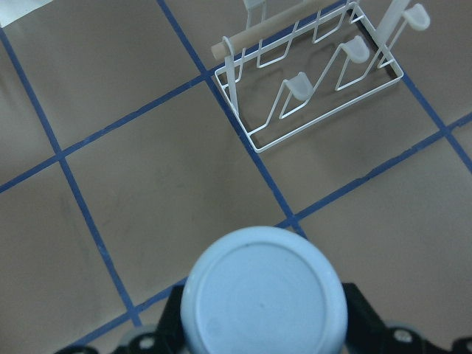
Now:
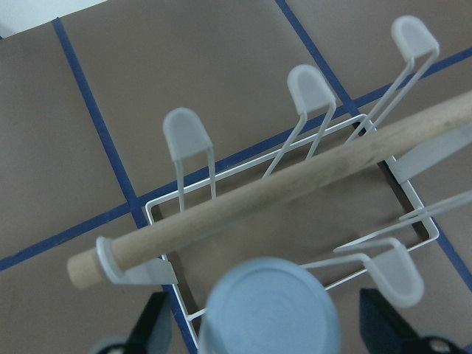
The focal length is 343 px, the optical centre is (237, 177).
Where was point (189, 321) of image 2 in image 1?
[249, 136]
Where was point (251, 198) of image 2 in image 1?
[288, 14]
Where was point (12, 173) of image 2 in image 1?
[125, 63]
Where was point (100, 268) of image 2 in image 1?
[227, 46]
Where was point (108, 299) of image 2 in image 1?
[198, 130]
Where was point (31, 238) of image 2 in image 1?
[145, 100]
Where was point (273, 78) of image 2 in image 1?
out of view
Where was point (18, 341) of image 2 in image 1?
[148, 157]
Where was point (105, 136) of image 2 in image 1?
[181, 34]
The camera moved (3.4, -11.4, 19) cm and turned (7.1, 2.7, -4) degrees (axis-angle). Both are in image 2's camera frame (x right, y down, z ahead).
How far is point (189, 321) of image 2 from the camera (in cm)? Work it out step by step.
In image 1: (249, 136)
Lens distortion: small
Corrected for the turn = (249, 136) rotated by (-7.1, -2.7, 4) degrees = (234, 179)
Disparity in y = 179 - 321 = -142 px
Pixels from centre = 179 - 177 = 2 px
Depth = (focal length * move down - pixels from centre * move ahead) / disparity = (343 * (-11.4) - 2 * 19) / (-142) = (-3910.2 - 38) / (-142) = -3948.2 / (-142) = 27.8 cm
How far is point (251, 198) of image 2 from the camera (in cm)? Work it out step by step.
In image 1: (288, 14)
Lens distortion: small
Corrected for the turn = (288, 14) rotated by (-7.1, -2.7, 4) degrees = (279, 67)
Disparity in y = 67 - 198 = -131 px
Pixels from centre = 67 - 177 = -110 px
Depth = (focal length * move down - pixels from centre * move ahead) / disparity = (343 * (-11.4) - (-110) * 19) / (-131) = (-3910.2 - (-2090)) / (-131) = -1820.2 / (-131) = 13.9 cm
